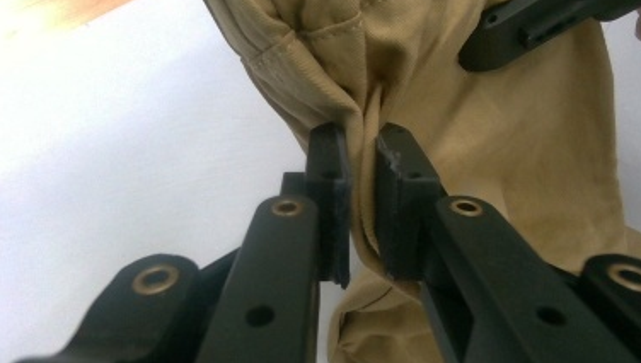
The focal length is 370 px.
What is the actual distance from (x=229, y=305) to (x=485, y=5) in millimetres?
112

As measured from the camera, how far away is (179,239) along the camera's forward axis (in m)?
0.189

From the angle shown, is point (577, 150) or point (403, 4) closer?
point (403, 4)

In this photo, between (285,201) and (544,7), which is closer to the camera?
(285,201)

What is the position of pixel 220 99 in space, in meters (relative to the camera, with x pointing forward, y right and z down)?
(0.239, -0.064, -0.052)

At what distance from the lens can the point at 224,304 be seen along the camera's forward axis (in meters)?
0.054

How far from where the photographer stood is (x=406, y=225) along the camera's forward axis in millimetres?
83

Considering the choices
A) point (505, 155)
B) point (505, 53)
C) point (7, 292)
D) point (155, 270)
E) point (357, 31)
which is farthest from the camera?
point (7, 292)

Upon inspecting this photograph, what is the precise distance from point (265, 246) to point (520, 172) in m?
0.122

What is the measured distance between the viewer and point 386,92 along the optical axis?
0.338 ft

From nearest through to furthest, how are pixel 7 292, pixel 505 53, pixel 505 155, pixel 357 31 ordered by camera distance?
pixel 357 31 → pixel 505 53 → pixel 505 155 → pixel 7 292

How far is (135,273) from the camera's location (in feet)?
0.209

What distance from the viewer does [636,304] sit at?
5.3 centimetres

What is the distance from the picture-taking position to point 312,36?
3.60 inches

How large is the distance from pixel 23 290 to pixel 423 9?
20.1cm

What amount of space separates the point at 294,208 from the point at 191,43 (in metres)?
0.228

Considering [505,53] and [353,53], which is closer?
[353,53]

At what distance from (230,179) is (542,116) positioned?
0.508ft

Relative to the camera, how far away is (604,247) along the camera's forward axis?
0.171 meters

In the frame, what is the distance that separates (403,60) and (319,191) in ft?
0.145

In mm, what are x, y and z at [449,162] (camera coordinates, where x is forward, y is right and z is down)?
(129, 45, -7)

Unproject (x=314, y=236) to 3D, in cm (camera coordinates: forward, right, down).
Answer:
(6.9, -0.1, 1.0)

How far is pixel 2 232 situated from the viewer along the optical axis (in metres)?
0.182
